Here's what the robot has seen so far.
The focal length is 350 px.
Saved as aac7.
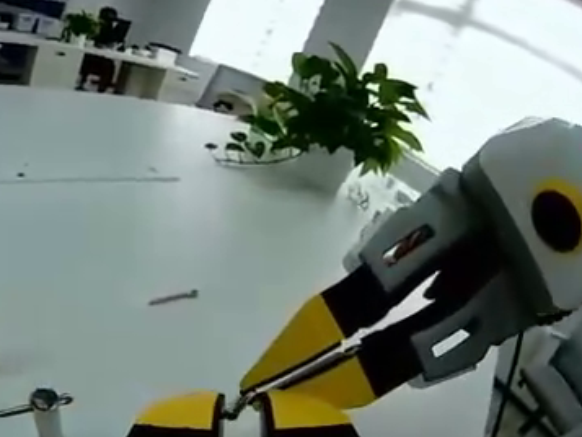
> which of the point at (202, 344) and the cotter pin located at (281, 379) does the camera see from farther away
Between the point at (202, 344) and the cotter pin located at (281, 379), the object deeper in the scene is the point at (202, 344).
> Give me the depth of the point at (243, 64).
The point at (243, 64) lies at roughly 355.0 cm from the camera.
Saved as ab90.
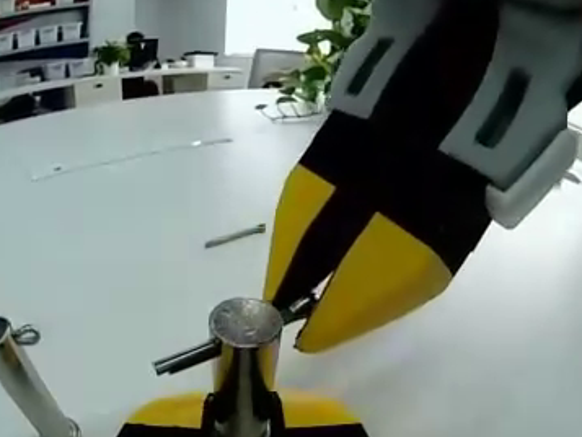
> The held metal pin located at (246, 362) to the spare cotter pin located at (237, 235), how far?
The held metal pin located at (246, 362) and the spare cotter pin located at (237, 235) are 17.4 cm apart.
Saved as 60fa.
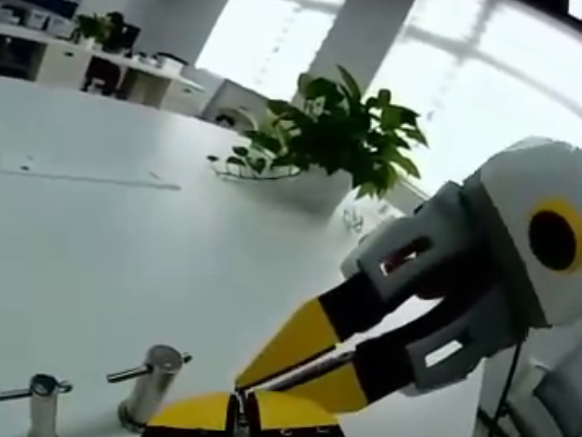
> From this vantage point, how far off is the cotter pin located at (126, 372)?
The camera depth at the cotter pin located at (126, 372) is 14.1 cm.
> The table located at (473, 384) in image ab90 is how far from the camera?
The range from the camera to the table located at (473, 384) in image ab90 is 14.9 cm.
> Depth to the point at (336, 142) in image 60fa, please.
The point at (336, 142) in image 60fa sits 79.2 cm from the camera.
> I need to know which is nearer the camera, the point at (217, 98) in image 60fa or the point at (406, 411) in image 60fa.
Of the point at (217, 98) in image 60fa and the point at (406, 411) in image 60fa, nearest the camera position is the point at (406, 411) in image 60fa.
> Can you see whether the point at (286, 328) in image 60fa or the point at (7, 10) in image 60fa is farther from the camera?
Between the point at (286, 328) in image 60fa and the point at (7, 10) in image 60fa, the greater distance from the camera belongs to the point at (7, 10) in image 60fa.
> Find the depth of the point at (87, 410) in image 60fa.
The picture puts the point at (87, 410) in image 60fa at a depth of 16.0 cm.
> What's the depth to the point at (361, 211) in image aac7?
The point at (361, 211) in image aac7 sits 89.5 cm from the camera.
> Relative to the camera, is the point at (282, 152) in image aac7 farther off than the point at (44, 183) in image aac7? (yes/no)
Yes.
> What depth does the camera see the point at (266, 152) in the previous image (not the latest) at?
The distance between the lens and the point at (266, 152) in the previous image (not the latest) is 46.8 cm.
